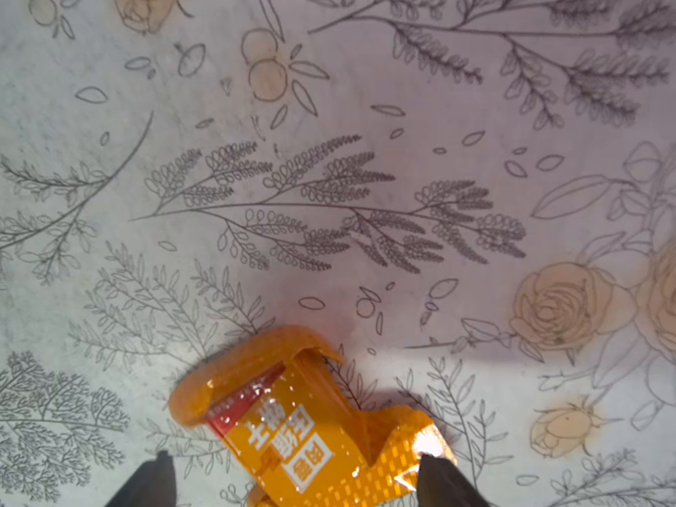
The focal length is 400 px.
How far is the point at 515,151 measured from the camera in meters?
0.117

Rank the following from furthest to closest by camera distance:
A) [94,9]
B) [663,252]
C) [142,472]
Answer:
[663,252]
[94,9]
[142,472]

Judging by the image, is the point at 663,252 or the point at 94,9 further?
the point at 663,252

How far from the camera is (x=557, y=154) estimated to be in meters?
0.118

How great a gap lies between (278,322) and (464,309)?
58mm

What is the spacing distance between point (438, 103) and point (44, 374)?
6.01 inches

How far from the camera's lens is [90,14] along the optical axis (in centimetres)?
10.3

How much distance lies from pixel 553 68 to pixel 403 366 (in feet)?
0.290

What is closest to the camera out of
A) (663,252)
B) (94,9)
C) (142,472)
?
(142,472)

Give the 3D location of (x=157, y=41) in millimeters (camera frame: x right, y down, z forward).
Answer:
(-50, -54, 105)

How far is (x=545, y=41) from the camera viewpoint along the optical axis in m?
0.111

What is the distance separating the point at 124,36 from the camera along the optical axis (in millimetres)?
105

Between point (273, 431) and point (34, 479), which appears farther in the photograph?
point (34, 479)

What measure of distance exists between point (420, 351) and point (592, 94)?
8.1 centimetres

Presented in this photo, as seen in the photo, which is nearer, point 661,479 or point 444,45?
point 444,45

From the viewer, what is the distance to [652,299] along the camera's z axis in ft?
0.423

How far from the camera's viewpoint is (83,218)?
0.116m

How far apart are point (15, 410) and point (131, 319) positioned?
6.0 cm

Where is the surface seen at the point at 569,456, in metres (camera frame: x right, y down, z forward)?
(0.075, 0.063, 0.142)

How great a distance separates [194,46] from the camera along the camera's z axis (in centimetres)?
10.6

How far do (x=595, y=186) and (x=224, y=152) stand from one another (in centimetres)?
10.4

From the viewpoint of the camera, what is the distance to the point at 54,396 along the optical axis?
131 mm

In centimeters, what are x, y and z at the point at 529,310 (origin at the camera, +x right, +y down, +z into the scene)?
(5.7, 1.6, 12.9)
